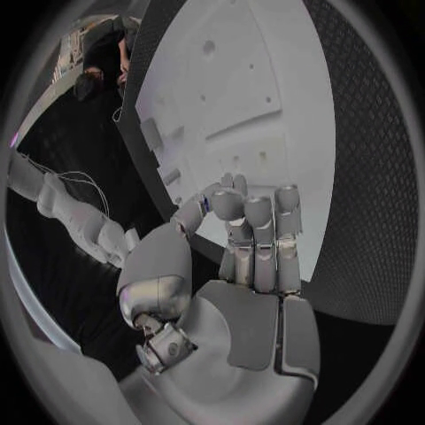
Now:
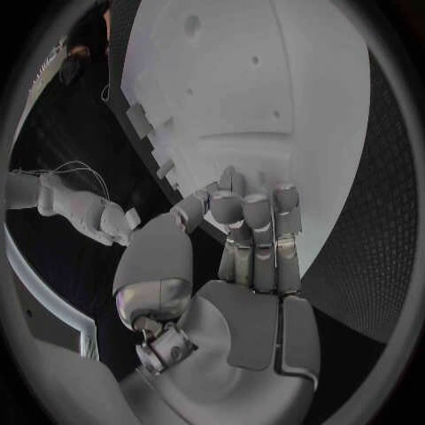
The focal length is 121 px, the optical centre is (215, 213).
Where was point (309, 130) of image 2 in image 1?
[293, 107]
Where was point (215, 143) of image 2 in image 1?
[220, 141]
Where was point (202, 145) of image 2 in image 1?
[208, 146]
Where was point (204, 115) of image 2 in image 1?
[212, 115]
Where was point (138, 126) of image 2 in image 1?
[149, 136]
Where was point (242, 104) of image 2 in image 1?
[243, 99]
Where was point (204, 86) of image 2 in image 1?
[214, 91]
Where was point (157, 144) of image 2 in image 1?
[164, 158]
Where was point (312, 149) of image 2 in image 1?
[298, 121]
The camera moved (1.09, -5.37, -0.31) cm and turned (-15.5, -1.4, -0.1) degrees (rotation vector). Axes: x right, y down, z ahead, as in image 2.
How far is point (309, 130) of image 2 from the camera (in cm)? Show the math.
In image 1: (293, 107)
Lens distortion: too large to triangulate
Depth ≈ 6.0 cm
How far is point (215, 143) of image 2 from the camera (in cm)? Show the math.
In image 1: (220, 141)
Lens distortion: too large to triangulate
Depth ≈ 13.2 cm
